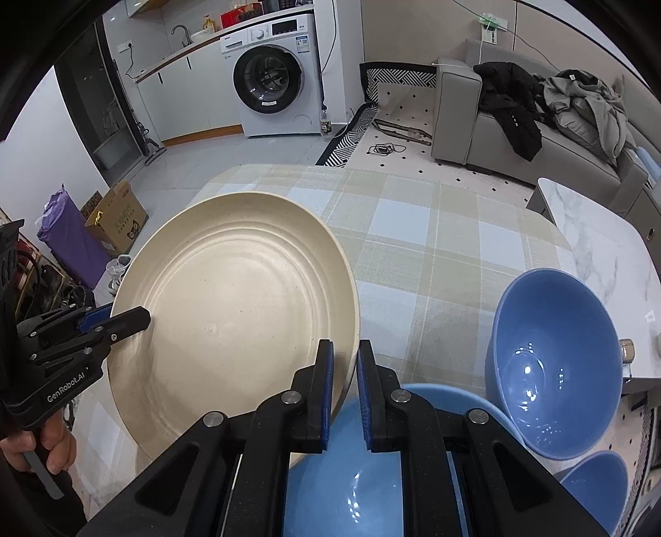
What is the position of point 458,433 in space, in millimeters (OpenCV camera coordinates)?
(35, 45, 61)

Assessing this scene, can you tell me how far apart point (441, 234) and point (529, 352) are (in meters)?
0.197

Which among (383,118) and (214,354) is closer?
(214,354)

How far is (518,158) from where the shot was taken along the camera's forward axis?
0.995 metres

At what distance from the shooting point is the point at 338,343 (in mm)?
141

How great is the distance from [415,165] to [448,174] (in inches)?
7.31

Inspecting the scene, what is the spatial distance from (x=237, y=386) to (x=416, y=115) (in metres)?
2.218

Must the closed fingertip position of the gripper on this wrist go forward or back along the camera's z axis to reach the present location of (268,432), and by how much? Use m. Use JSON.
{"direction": "back", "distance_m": 0.071}

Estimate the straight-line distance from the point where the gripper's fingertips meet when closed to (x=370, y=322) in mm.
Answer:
146

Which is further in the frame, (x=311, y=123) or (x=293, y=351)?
(x=311, y=123)

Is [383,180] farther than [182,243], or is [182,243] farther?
[383,180]

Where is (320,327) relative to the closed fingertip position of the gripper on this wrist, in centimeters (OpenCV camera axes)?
(-1.5, -1.0, 2.5)

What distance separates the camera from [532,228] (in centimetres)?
32.9

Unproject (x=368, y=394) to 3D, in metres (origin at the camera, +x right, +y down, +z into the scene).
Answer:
(0.009, 0.037, 0.079)

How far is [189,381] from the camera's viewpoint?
5.80 inches

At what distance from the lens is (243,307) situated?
0.547ft

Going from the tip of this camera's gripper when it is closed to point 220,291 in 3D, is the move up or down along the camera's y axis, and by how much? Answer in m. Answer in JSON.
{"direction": "up", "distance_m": 0.032}

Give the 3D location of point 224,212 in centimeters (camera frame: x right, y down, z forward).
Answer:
(-9.5, -5.8, 18.2)

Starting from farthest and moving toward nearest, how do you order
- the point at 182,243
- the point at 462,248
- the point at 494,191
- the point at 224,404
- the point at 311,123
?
the point at 311,123, the point at 494,191, the point at 462,248, the point at 182,243, the point at 224,404

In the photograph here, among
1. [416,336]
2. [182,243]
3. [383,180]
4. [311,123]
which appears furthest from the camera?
[311,123]

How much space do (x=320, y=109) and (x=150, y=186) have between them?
151.4 cm

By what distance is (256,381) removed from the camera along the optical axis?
0.484 ft

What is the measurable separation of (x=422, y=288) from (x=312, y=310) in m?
0.170

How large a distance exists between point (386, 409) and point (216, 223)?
18.3cm

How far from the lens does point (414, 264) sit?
1.007ft

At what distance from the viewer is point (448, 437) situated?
0.061m

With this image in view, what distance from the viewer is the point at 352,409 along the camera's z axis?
0.498ft
